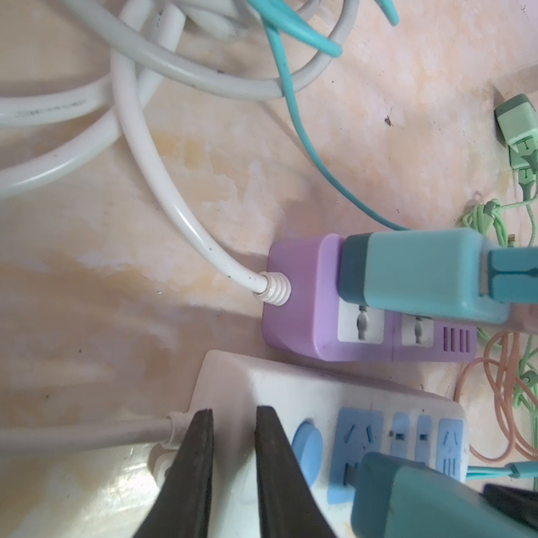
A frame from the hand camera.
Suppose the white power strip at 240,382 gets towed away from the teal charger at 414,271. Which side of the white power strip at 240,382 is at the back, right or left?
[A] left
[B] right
[B]
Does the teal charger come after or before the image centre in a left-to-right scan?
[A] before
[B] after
[B]
